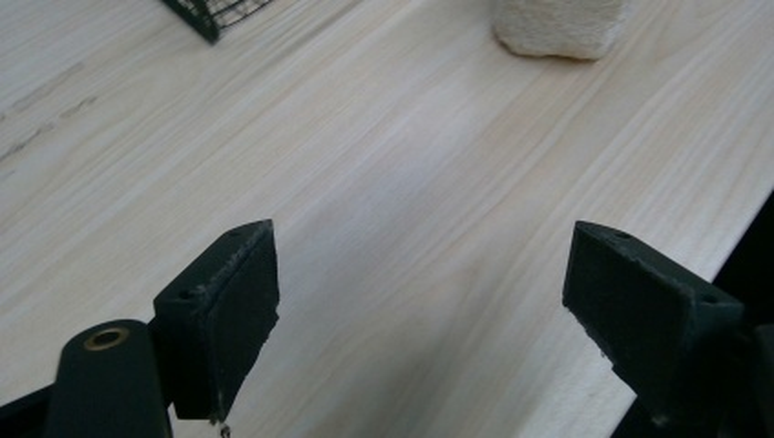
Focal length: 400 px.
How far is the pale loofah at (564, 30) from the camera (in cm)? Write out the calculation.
Physical span ≈ 5.5 cm
Edges: (495, 30), (621, 30)
Span in the image = 621 − 495 = 126 px
Depth = focal length × physical span ÷ span in the image = 400 × 5.5 ÷ 126 = 17.5 cm
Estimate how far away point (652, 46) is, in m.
0.196
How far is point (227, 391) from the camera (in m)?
0.071
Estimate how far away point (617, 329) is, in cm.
8.0
